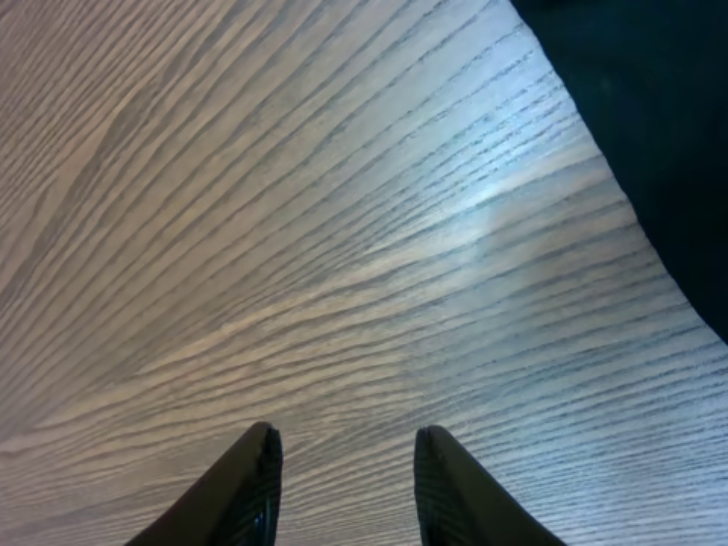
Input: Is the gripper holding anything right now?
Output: No, the gripper's fingers are open with nothing between them.
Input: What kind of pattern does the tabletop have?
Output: It has a wood-grain pattern of dark, curving streaks.
Input: Looking at this photo, what's the depth of the spot at pixel 707,266?
Output: 156 millimeters
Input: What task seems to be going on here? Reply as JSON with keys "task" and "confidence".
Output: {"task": "unclear, possibly handling the dark item at the upper right", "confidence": "low"}
